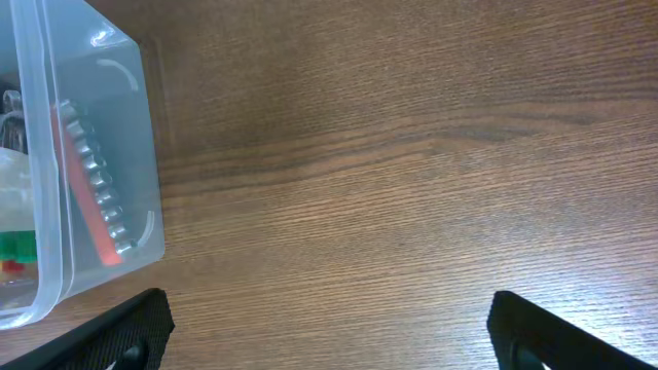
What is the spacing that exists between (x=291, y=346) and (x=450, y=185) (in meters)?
0.150

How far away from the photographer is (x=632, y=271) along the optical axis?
19.7 cm

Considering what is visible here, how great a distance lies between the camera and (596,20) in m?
0.206

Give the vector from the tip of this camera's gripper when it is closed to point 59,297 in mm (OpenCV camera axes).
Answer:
(-113, 14, 46)

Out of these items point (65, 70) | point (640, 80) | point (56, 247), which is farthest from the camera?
point (65, 70)

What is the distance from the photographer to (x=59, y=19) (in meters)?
0.207

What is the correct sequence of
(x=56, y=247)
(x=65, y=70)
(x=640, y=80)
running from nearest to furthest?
(x=56, y=247)
(x=640, y=80)
(x=65, y=70)

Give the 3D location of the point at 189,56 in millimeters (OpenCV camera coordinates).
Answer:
(-99, -93, 242)

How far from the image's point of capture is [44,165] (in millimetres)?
140

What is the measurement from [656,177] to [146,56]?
34.7 centimetres

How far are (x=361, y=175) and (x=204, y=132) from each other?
0.116 metres

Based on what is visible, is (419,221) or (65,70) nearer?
(419,221)

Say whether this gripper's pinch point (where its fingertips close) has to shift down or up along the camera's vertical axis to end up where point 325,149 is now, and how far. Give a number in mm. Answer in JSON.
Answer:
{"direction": "up", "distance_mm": 58}

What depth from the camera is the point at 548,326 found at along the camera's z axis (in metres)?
0.070

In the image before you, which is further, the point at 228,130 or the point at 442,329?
the point at 228,130

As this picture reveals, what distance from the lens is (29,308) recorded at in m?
0.139

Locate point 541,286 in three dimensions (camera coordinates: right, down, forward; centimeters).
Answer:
(13.3, 6.3, 20.3)

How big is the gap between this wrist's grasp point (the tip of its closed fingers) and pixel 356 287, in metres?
0.130

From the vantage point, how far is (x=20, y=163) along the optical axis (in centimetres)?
20.5

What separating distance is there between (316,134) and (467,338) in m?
0.163

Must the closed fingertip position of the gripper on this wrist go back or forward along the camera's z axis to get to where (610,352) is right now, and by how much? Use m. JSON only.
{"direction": "back", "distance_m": 0.035}

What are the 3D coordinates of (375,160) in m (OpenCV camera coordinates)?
(0.033, -0.015, 0.220)

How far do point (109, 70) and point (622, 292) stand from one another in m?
0.375

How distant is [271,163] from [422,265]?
0.120 meters

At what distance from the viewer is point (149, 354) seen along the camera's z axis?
85 millimetres

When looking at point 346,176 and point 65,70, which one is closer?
point 346,176

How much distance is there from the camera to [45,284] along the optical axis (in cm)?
13.6
